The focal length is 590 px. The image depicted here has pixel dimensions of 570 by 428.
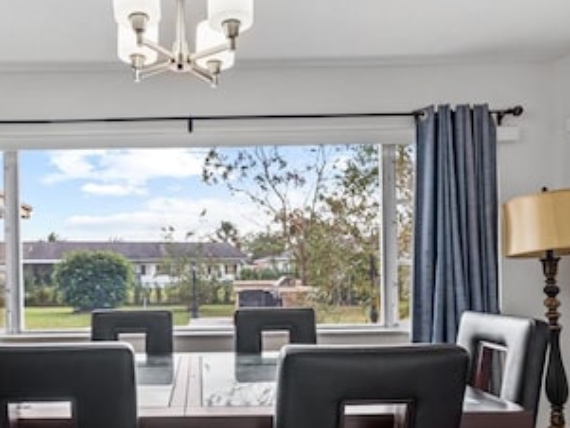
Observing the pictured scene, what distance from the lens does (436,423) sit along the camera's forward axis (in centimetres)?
131

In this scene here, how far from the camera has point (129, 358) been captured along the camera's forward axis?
1.22 m

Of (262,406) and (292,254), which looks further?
(292,254)

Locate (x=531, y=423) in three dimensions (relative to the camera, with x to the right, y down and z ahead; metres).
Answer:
(0.62, 0.54, 1.58)

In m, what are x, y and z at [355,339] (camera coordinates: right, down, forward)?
(0.41, 0.76, 3.57)

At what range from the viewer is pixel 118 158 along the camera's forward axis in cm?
362

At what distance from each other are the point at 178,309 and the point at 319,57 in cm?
169

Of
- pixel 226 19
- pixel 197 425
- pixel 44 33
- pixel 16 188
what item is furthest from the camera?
pixel 16 188

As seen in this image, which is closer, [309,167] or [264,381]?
[264,381]

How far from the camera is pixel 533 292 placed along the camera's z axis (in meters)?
3.66

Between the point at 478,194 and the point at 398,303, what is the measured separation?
0.78 m

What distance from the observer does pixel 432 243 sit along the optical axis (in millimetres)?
3462

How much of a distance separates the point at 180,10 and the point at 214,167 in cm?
172

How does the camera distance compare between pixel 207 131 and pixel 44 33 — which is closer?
pixel 44 33

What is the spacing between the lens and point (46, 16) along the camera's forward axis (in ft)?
8.95

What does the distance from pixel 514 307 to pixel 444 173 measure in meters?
0.91

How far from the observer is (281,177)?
12.1 ft

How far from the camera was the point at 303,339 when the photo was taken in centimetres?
270

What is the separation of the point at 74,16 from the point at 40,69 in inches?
29.5

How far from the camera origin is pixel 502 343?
2060 mm

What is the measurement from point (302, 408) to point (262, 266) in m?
2.40

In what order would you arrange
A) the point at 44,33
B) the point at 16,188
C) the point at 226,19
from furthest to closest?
the point at 16,188
the point at 44,33
the point at 226,19

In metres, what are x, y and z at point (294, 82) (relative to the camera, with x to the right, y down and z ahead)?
(0.03, -0.76, 3.60)
